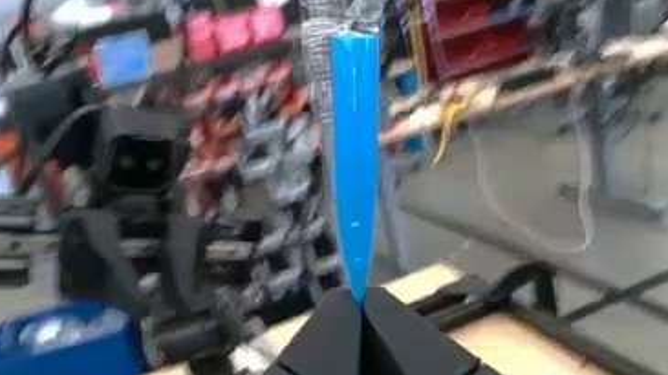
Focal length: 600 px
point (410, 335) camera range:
0.3 feet
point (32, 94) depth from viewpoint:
1.3 feet
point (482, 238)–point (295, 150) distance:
4.2 feet
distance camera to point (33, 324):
7.5 feet
